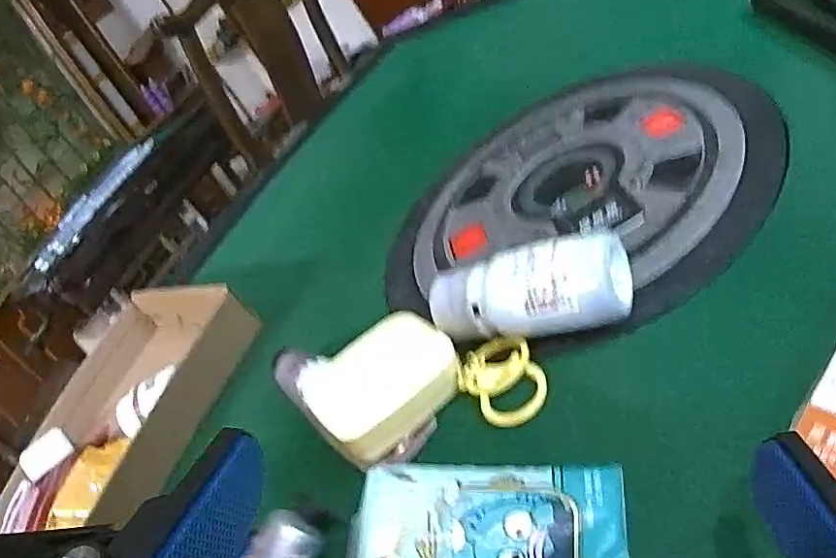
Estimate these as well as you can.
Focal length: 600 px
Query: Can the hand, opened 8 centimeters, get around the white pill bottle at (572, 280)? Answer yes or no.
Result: Yes.
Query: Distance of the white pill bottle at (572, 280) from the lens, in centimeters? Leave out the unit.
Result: 21.7
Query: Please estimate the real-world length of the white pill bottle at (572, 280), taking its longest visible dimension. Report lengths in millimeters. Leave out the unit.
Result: 83
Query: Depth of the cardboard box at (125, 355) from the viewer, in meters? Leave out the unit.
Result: 0.454
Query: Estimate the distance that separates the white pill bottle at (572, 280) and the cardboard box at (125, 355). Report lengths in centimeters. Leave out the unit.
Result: 44.5
